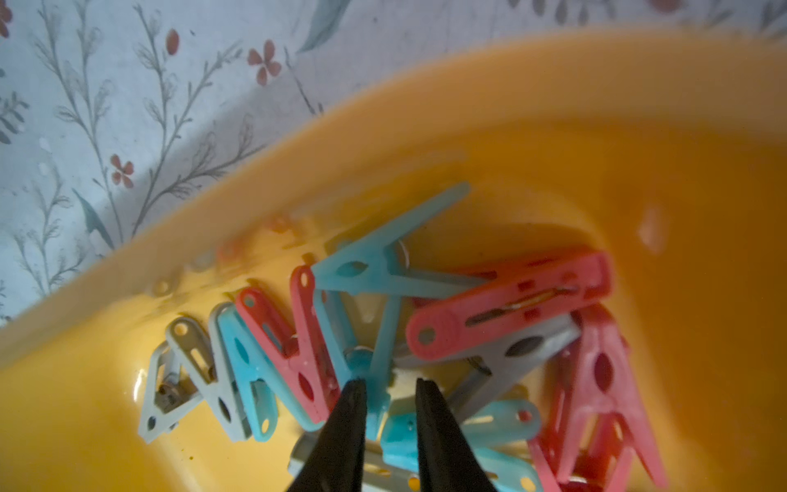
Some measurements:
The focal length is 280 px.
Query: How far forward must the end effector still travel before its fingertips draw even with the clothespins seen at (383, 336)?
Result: Around 0.9 cm forward.
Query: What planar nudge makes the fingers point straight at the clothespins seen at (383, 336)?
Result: Adjust 0.3 cm left and 1.8 cm up.
